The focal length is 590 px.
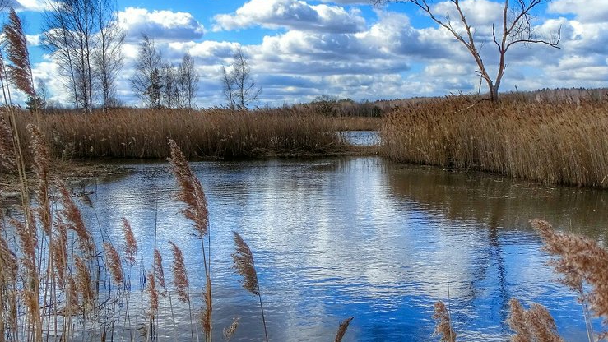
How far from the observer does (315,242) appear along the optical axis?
5510mm

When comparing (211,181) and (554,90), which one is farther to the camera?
(554,90)

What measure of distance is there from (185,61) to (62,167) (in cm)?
3047

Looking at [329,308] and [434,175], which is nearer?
[329,308]

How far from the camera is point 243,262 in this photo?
2.31 meters

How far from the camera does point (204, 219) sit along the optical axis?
7.54ft

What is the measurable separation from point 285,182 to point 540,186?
13.1 ft

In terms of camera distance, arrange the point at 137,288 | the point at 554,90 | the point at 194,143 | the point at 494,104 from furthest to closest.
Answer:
the point at 554,90 → the point at 194,143 → the point at 494,104 → the point at 137,288

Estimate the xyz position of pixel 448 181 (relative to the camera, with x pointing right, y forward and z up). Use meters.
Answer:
(2.40, 9.93, -0.16)

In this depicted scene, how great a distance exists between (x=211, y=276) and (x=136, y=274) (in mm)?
566

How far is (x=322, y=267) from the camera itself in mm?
4627

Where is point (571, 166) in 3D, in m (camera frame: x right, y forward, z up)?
(3.99, 8.97, 0.08)

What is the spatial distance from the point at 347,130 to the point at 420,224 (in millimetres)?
21618

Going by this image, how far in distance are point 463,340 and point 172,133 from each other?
42.3ft

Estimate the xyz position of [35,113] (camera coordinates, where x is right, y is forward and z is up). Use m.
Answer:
(-1.10, 2.40, 0.24)

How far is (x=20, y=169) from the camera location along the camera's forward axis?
2139mm

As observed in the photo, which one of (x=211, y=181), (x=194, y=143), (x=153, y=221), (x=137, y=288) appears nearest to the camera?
(x=137, y=288)

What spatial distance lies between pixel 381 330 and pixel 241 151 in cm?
1225

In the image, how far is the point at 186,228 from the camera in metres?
6.00

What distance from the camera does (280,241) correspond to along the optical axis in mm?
5525

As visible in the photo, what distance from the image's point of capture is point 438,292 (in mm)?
3972

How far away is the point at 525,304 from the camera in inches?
147
